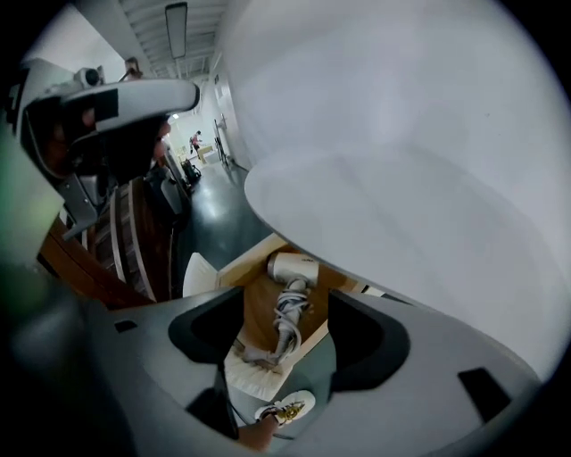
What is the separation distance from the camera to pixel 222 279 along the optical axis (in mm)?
263

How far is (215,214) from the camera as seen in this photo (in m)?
1.646

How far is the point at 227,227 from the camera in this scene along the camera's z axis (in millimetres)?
1466

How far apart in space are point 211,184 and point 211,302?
2.782m

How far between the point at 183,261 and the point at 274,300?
1.294m

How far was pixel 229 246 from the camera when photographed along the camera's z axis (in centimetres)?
127.1

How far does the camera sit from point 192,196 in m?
2.077

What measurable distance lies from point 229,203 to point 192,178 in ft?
5.359

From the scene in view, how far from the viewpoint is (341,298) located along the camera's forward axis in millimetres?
71

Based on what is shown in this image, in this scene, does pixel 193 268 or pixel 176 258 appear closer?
pixel 193 268

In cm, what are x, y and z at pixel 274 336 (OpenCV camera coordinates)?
(-2.5, 26.7, 27.4)

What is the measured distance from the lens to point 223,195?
6.516ft

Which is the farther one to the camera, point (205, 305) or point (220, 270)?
point (220, 270)

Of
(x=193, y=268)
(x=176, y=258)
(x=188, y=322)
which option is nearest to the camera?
(x=188, y=322)

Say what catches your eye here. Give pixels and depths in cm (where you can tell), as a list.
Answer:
- white hair dryer (292,269): 30.7 cm
- shoe (285,411)
- open wooden drawer (256,308)

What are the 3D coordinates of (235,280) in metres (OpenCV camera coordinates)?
(-0.117, 0.129, 0.296)

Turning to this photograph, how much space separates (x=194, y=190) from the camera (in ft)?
7.394

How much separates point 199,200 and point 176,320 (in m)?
2.386
